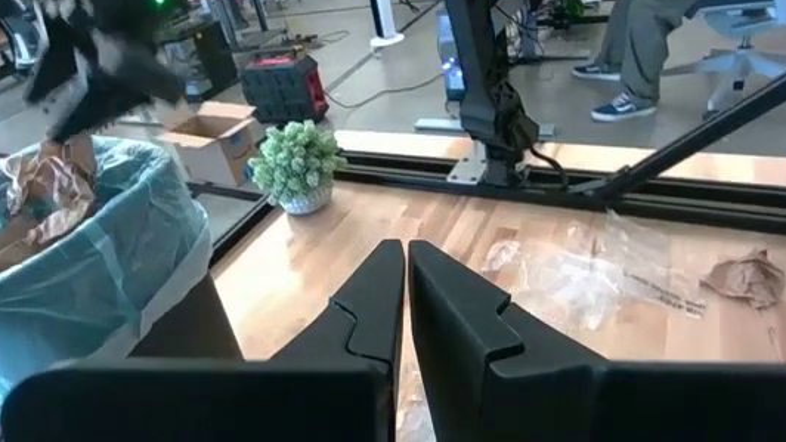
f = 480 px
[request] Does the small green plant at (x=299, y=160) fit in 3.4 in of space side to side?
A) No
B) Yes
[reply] A
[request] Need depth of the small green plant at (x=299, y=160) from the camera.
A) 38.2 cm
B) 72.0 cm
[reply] B
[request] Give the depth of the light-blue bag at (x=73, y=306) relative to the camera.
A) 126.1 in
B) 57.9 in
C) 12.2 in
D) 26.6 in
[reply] C
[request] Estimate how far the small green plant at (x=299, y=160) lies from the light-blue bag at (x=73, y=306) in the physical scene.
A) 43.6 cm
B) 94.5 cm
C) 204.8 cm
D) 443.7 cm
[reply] A
